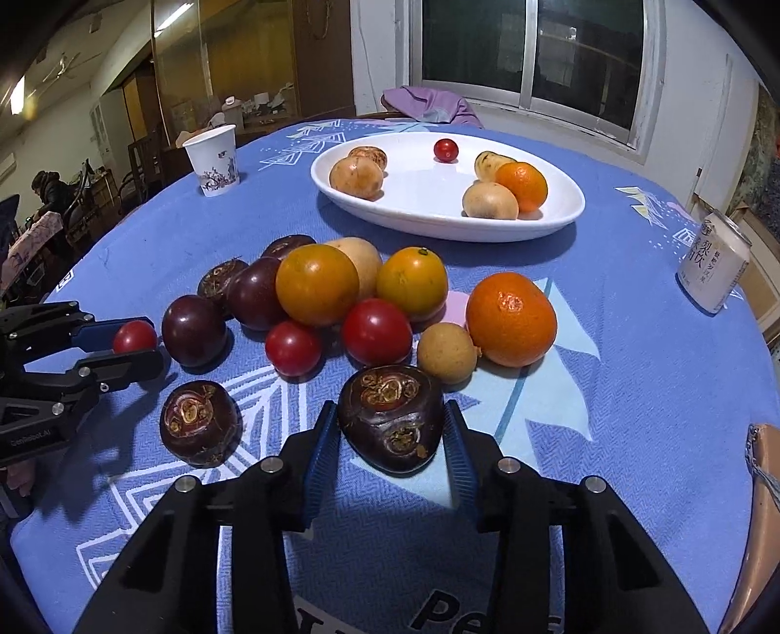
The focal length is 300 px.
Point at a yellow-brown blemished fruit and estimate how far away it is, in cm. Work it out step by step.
Location: (448, 353)
Endpoints: (421, 336), (474, 368)
Span in pixels = √((474 − 421)² + (368 − 336)²) = 62 px
Physical span ≈ 2.7 cm
Depth = focal length × physical span / span in pixels = 300 × 2.7 / 62 = 13.1 cm
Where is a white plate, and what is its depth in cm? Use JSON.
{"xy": [423, 190], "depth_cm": 26.1}
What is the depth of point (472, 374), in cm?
14.2
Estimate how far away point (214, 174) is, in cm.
28.5
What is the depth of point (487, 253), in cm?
20.3
